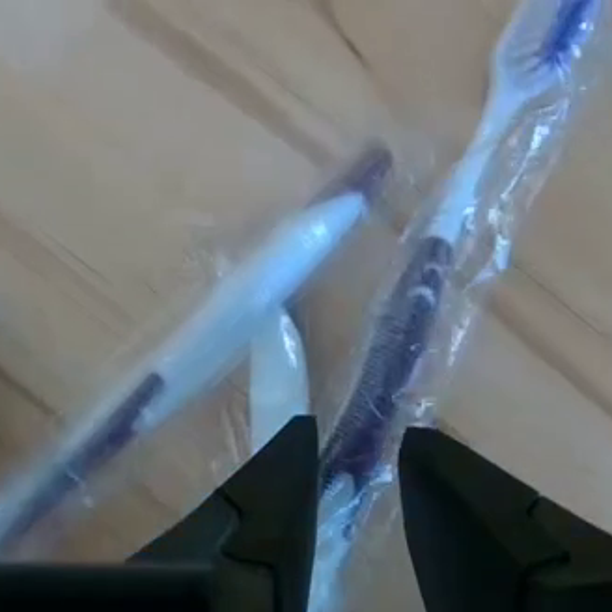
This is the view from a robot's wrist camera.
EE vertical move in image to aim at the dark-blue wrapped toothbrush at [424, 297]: up
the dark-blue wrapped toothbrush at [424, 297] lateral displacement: right by 1.5 cm
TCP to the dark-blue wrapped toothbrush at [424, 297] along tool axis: 2.6 cm
